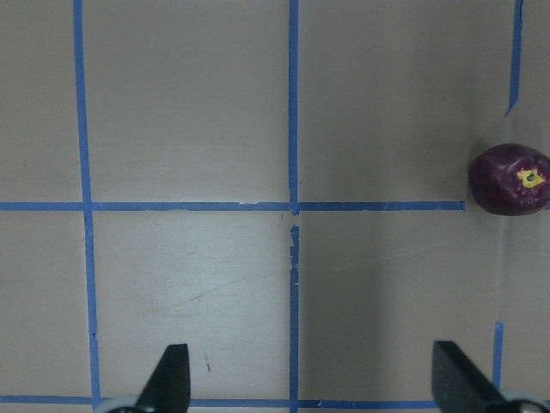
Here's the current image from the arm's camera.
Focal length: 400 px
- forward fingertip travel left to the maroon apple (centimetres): 22.8
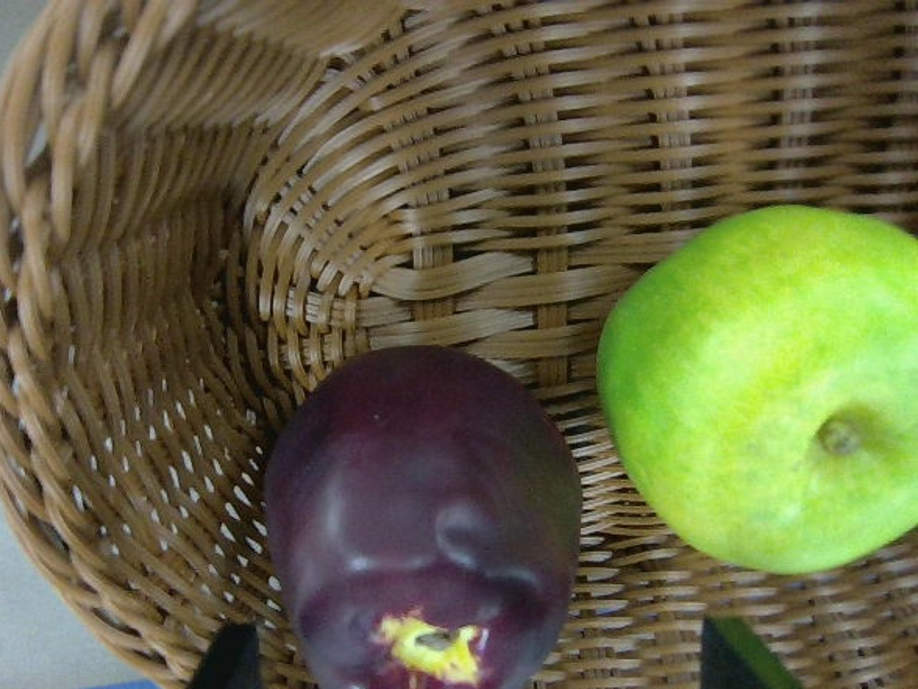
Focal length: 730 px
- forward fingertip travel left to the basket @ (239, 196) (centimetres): 3.5
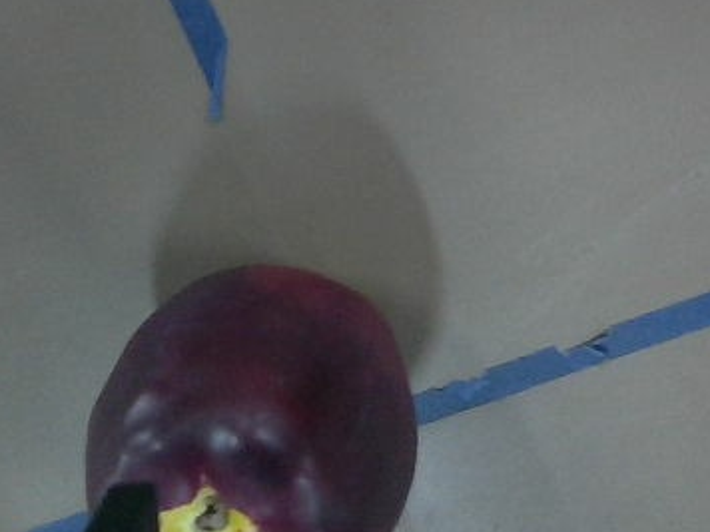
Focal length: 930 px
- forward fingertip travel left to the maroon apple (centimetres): 3.2
